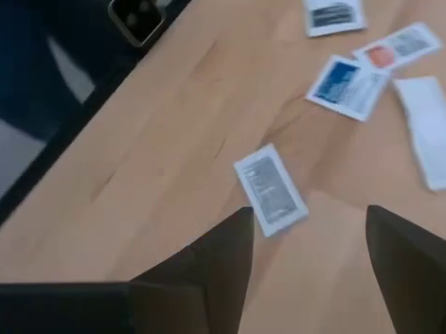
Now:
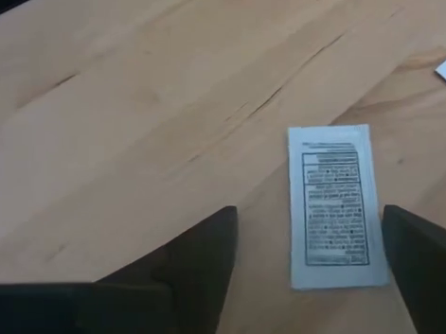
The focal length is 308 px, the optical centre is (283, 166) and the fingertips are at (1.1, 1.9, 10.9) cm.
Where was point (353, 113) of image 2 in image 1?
[266, 138]
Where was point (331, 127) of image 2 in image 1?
[255, 152]
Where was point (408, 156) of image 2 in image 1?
[299, 150]
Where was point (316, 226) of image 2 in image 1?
[266, 204]
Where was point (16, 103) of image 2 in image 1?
[90, 197]
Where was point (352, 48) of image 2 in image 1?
[256, 102]
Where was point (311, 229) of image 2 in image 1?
[264, 206]
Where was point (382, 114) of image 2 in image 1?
[281, 133]
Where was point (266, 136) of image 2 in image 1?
[223, 172]
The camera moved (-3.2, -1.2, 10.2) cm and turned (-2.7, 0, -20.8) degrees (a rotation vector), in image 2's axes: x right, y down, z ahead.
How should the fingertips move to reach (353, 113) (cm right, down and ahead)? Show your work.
Same point in image 1: (266, 138)
Lens distortion: small
Without the rotation = (266, 138) rotated by (2.7, 0, 20.8) degrees = (280, 119)
Parallax in x = 280 - 353 = -73 px
Pixels from centre = 280 - 283 = -3 px
Depth = (focal length · move right - pixels from centre · move ahead) / parallax = (308 · (-3.2) - (-3) · 10.2) / (-73) = (-985.6 - (-30.6)) / (-73) = -955 / (-73) = 13.1 cm
Right of the camera = (x - centre x) · depth / focal length = (353 - 283) · 13.1 / 308 = 3.0 cm
Down from the camera = (y - centre y) · depth / focal length = (113 - 166) · 13.1 / 308 = -2.3 cm
From the fingertips = (right, down, depth) - fingertips = (3.0, -2.3, 13.1) - (1.1, 1.9, 10.9) = (1.9, -4.2, 2.2) cm
Between the fingers? no
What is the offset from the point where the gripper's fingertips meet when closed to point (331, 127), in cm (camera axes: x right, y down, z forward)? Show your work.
Same point in image 1: (255, 152)
Lens distortion: small
Without the rotation = (255, 152) rotated by (2.7, 0, 20.8) degrees = (264, 129)
Parallax in x = 264 - 331 = -67 px
Pixels from centre = 264 - 283 = -19 px
Depth = (focal length · move right - pixels from centre · move ahead) / parallax = (308 · (-3.2) - (-19) · 10.2) / (-67) = (-985.6 - (-193.8)) / (-67) = -791.8 / (-67) = 11.8 cm
Right of the camera = (x - centre x) · depth / focal length = (331 - 283) · 11.8 / 308 = 1.8 cm
Down from the camera = (y - centre y) · depth / focal length = (127 - 166) · 11.8 / 308 = -1.5 cm
From the fingertips = (right, down, depth) - fingertips = (1.8, -1.5, 11.8) - (1.1, 1.9, 10.9) = (0.7, -3.4, 0.9) cm
Between the fingers? no
